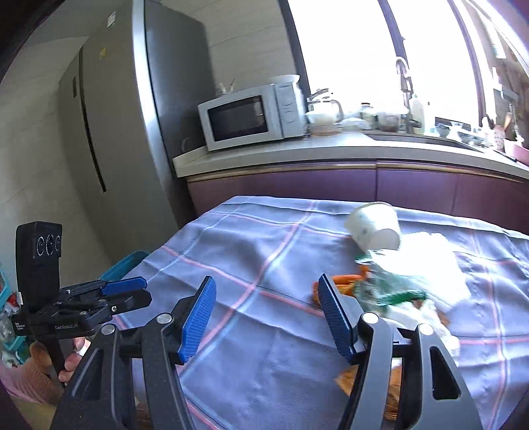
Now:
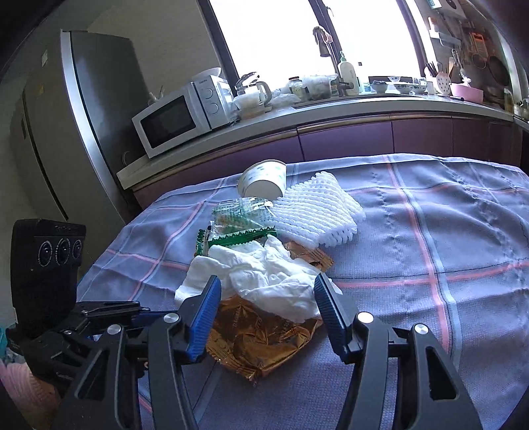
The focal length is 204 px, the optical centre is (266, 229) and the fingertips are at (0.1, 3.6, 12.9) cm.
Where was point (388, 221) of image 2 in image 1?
[475, 289]
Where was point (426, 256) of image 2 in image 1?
[496, 322]
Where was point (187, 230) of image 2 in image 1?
[285, 254]
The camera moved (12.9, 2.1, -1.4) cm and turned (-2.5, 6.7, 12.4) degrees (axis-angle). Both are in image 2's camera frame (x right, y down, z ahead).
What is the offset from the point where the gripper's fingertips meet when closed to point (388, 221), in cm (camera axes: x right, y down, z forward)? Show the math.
Match in image 1: (475, 289)
Lens distortion: too large to triangulate
Depth ≈ 19.4 cm
Right of the camera ≈ 13.4 cm
Down from the camera ≈ -0.9 cm
From the fingertips = (right, down, depth) - fingertips = (13.4, -0.9, 19.4) - (0.1, 3.6, 12.9) = (13.3, -4.5, 6.5) cm
Between the fingers? no
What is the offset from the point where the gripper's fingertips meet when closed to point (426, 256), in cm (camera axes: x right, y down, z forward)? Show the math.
Match in image 1: (496, 322)
Lens distortion: too large to triangulate
Depth ≈ 14.3 cm
Right of the camera ≈ 14.7 cm
Down from the camera ≈ 2.5 cm
From the fingertips = (right, down, depth) - fingertips = (14.7, 2.5, 14.3) - (0.1, 3.6, 12.9) = (14.6, -1.1, 1.4) cm
Between the fingers? no
